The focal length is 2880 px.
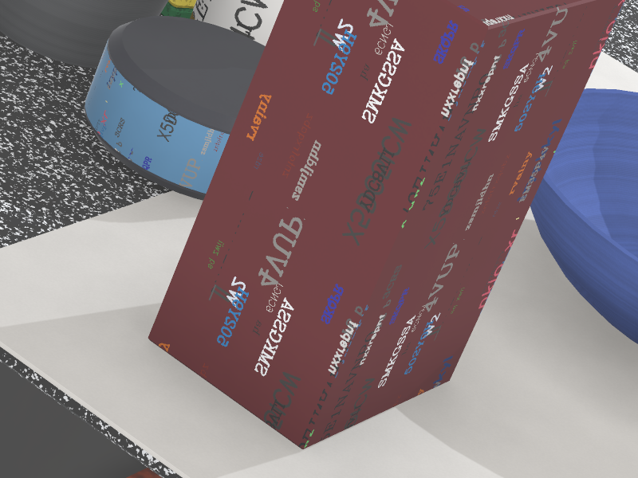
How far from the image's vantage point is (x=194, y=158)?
1024 mm

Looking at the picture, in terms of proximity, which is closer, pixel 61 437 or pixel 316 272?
pixel 316 272

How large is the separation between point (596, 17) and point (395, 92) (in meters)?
0.083

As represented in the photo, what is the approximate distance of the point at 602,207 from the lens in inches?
44.52

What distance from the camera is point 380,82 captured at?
34.15 inches

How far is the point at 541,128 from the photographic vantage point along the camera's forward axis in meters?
0.924

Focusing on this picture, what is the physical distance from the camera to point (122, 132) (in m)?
1.032

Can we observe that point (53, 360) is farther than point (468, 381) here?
No

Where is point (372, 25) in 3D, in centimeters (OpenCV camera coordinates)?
(1.6, -6.4, 86.5)

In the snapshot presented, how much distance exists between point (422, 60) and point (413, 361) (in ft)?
0.422

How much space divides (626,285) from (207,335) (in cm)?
17.1

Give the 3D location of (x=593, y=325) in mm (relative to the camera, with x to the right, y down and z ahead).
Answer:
(102, 32, 1067)

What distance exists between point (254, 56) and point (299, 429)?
212mm

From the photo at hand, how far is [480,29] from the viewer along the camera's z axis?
2.773 feet

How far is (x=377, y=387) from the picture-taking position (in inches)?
36.72

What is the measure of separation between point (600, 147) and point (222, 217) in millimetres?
270

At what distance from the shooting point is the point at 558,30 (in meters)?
0.889

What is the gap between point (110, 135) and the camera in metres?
1.036

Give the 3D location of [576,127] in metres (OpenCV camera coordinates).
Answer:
(0.101, -0.044, 1.126)

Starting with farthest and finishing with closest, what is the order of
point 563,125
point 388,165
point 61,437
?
point 61,437 → point 563,125 → point 388,165

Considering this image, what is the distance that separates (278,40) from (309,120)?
0.087 ft

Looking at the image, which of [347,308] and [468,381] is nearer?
[347,308]

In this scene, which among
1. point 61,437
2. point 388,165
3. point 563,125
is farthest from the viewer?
point 61,437
